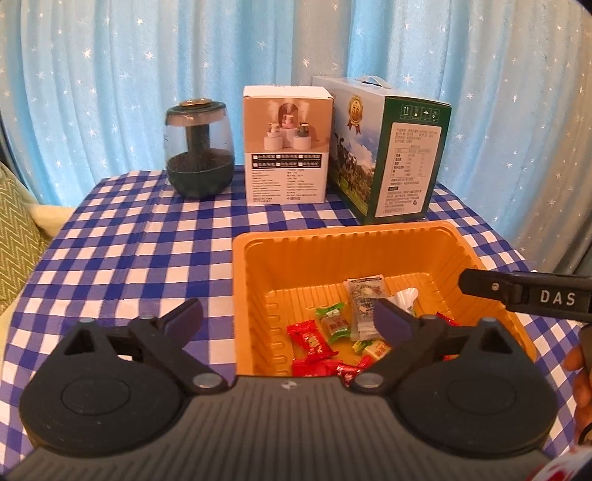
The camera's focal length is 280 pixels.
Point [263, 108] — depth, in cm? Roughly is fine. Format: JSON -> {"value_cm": 37}
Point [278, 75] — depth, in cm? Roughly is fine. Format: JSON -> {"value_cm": 65}
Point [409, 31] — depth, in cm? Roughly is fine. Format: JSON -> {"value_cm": 47}
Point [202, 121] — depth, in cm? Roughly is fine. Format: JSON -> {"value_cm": 41}
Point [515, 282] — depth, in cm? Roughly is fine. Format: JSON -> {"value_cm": 12}
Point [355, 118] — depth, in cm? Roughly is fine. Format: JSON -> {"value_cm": 38}
